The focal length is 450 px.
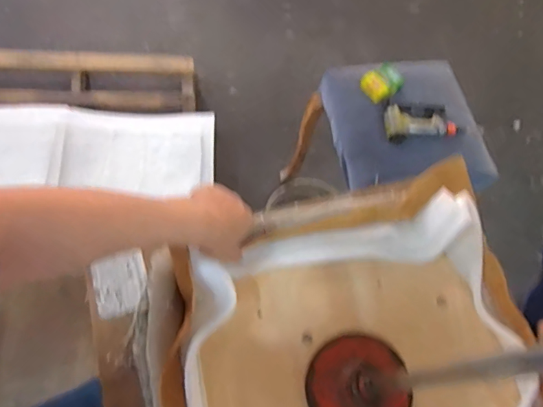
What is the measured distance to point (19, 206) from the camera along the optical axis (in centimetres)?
39.0

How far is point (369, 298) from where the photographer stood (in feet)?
2.234

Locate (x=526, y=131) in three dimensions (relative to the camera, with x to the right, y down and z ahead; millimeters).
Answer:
(1289, -364, 2284)

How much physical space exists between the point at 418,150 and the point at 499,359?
0.692 metres

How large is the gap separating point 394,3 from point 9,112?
6.977 ft

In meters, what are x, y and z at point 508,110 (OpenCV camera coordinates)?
(1.284, -0.505, 2.447)

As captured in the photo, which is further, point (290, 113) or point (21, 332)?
point (290, 113)

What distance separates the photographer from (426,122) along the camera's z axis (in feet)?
4.219

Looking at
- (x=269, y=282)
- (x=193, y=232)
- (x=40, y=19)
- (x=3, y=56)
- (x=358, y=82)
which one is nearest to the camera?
(x=193, y=232)

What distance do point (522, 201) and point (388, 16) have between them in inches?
53.67

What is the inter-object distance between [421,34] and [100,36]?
180.4cm

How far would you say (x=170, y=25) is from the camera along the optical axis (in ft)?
7.300

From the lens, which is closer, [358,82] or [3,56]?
[358,82]

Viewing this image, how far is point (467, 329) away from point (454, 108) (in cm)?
85.9

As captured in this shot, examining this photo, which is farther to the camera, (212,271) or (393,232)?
(393,232)

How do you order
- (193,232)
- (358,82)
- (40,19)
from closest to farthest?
(193,232), (358,82), (40,19)

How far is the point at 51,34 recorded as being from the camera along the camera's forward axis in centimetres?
220.2

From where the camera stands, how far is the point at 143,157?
69.53 inches

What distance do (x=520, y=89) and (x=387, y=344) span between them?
7.711ft

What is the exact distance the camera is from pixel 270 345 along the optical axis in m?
0.634

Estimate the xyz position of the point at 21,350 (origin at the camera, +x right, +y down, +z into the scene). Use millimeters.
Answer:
(-732, 430, 1323)

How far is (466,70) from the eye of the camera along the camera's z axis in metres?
2.601

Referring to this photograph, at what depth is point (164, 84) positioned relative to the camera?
79.82 inches
